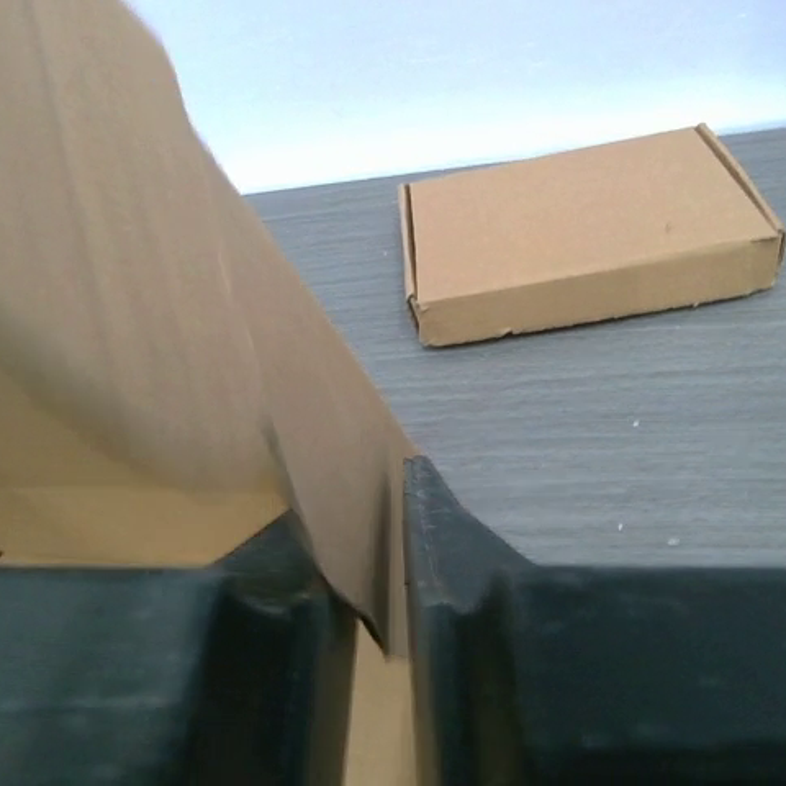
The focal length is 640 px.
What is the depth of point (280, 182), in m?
0.563
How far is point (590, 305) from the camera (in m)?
0.349
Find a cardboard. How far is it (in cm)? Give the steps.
Position in the image: (655, 221)
Opposite edges: (405, 272), (765, 202)
Size in pixels = sqrt((765 - 405)**2 + (272 - 202)**2) = 367 px
Actual size ~ 20.1 cm
Distance from the camera = focal length * actual size / size in pixels = 640 * 20.1 / 367 = 35.1 cm
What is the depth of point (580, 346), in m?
0.351
